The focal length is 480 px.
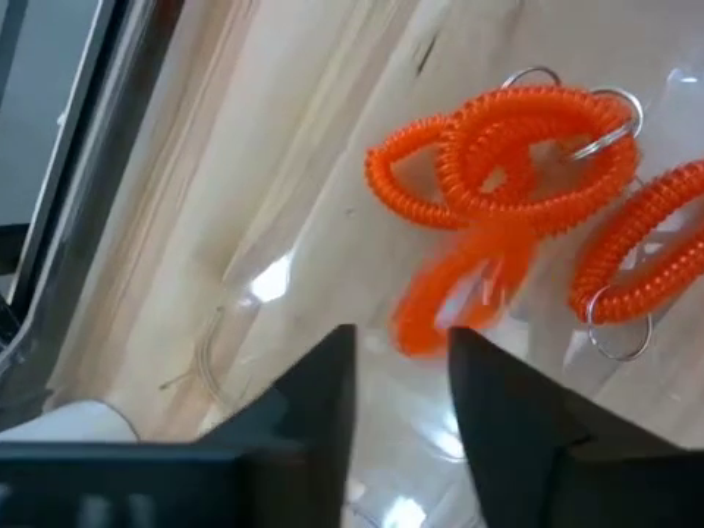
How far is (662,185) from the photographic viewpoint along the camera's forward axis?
0.443 feet

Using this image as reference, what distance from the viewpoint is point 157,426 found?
0.240m

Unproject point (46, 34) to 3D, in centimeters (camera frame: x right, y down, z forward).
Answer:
(-14.3, -10.7, 22.6)

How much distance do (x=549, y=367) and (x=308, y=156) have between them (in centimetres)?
11.8

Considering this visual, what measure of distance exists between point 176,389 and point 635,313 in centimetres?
19.9

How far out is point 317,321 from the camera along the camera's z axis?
0.196 metres

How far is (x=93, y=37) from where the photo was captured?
7.76 inches

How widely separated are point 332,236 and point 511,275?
0.228 ft

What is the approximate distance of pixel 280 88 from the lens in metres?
0.188

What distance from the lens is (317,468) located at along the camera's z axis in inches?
2.27

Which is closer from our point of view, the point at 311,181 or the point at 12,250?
the point at 311,181

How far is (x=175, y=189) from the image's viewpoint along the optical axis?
0.216 metres

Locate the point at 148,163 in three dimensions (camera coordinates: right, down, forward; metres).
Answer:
(-0.092, -0.046, 0.219)

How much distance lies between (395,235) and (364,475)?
101 millimetres

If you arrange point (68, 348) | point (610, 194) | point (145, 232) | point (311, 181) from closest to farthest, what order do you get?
point (610, 194) → point (311, 181) → point (145, 232) → point (68, 348)

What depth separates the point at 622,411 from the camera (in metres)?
0.154

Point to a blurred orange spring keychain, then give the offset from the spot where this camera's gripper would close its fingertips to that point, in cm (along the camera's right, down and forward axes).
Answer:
(459, 294), offset (2.4, -1.0, 5.7)

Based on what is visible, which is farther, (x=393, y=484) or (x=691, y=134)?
(x=393, y=484)
